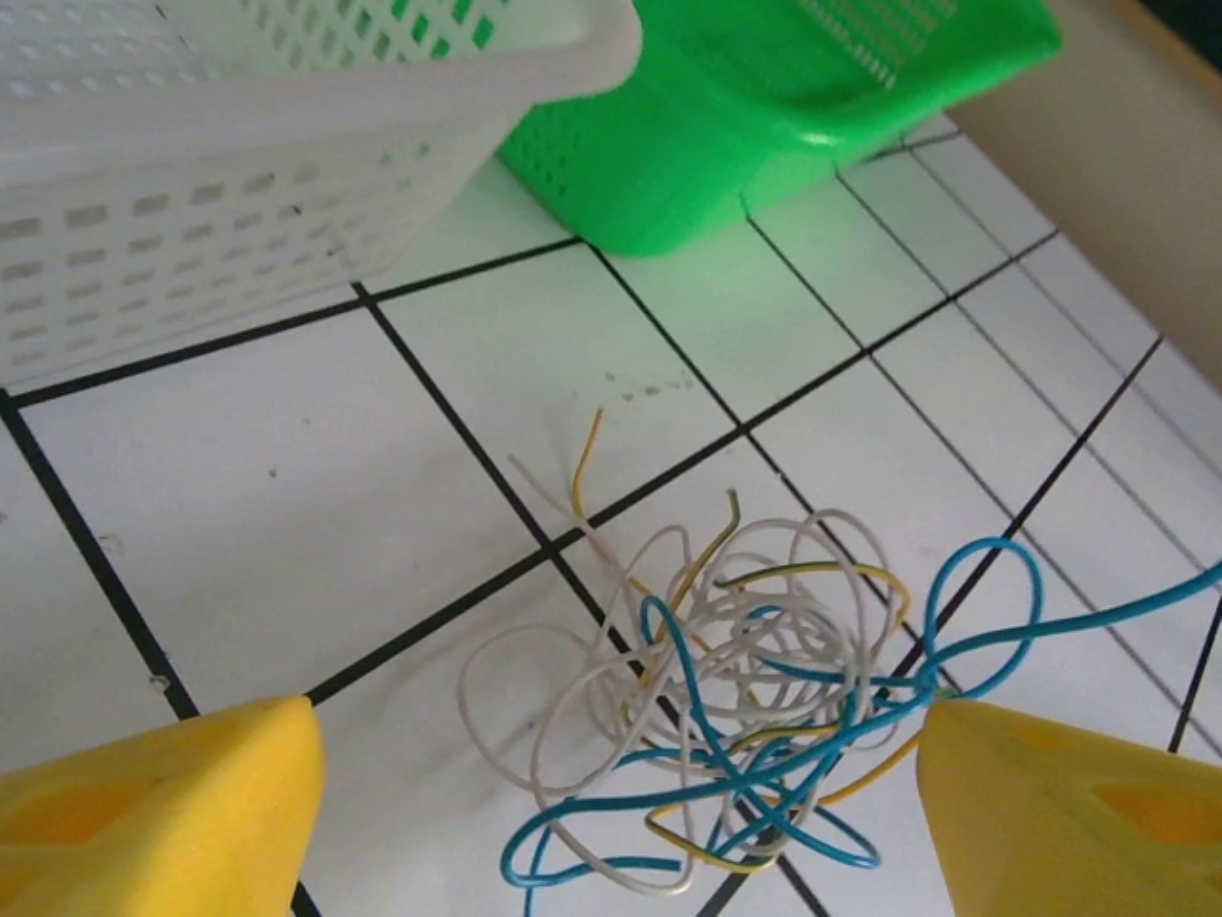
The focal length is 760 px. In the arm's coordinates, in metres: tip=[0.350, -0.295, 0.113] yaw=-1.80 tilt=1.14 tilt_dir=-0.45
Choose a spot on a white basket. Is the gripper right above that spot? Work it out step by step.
White basket: at (243, 106)
Spot straight below the gripper: (422, 856)
Offset right in the picture ≈ -0.066 m
Offset up in the picture ≈ 0.086 m
Picture right, in the arm's axes = (cos(yaw), sin(yaw)) = (cos(-1.80), sin(-1.80)) = (-0.227, -0.974)
Picture up, in the arm's axes = (-sin(yaw), cos(yaw)) = (0.974, -0.227)
Move = offset right · picture right + offset up · picture up = -0.066 · (-0.227, -0.974) + 0.086 · (0.974, -0.227) = (0.099, 0.045) m
Target = tip + move = (0.350, -0.295) + (0.099, 0.045) = (0.449, -0.250) m
Length of the move = √(0.099² + 0.045²) = 0.109 m
Lined up (within 0.02 m)? 0.109 ≥ 0.02, so no
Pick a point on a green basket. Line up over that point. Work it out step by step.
Green basket: at (753, 96)
Spot straight below the gripper: (422, 856)
Offset right in the picture ≈ 0.042 m
Offset up in the picture ≈ 0.180 m
Picture right, in the arm's axes = (cos(yaw), sin(yaw)) = (cos(-1.80), sin(-1.80)) = (-0.227, -0.974)
Picture up, in the arm's axes = (-sin(yaw), cos(yaw)) = (0.974, -0.227)
Move = offset right · picture right + offset up · picture up = 0.042 · (-0.227, -0.974) + 0.180 · (0.974, -0.227) = (0.166, -0.082) m
Target = tip + move = (0.350, -0.295) + (0.166, -0.082) = (0.516, -0.377) m
Length of the move = √(0.166² + (-0.082)²) = 0.185 m
Lined up already (within 0.02 m)? 0.185 ≥ 0.02, so no
